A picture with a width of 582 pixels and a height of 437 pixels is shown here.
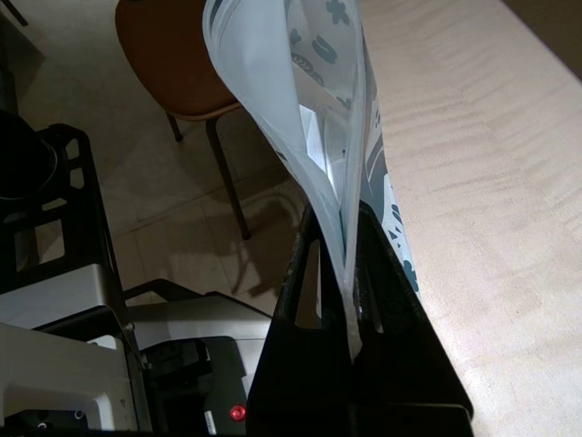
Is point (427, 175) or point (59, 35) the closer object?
point (427, 175)

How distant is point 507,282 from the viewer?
0.771 ft

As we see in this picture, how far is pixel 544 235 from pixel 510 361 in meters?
0.081

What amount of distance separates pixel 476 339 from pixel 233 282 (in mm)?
913

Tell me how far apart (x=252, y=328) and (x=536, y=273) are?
591 millimetres

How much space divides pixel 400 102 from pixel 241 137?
104.1 centimetres

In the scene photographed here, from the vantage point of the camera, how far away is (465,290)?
23.6 cm

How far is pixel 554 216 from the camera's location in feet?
0.814

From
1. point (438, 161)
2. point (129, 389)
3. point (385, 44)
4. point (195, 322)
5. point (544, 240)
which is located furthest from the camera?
point (195, 322)

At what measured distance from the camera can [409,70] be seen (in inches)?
12.24

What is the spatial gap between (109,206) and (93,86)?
52.0 cm

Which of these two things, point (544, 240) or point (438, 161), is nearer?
point (544, 240)

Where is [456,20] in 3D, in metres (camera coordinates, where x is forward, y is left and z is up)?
(0.326, -0.136, 0.162)

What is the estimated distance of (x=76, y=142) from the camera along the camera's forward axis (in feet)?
1.937

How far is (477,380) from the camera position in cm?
21.6

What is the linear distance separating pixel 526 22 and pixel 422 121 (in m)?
0.130

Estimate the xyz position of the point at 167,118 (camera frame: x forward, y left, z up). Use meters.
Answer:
(1.373, 0.409, 0.336)

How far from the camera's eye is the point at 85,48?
1578 millimetres

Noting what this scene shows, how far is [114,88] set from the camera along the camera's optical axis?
57.67 inches

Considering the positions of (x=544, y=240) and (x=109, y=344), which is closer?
(x=544, y=240)

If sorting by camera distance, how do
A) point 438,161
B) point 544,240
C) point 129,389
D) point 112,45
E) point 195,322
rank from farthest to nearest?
point 112,45, point 195,322, point 129,389, point 438,161, point 544,240

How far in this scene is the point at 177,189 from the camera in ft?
4.086

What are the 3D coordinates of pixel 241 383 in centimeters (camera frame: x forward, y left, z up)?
(72.4, 8.6, -29.2)
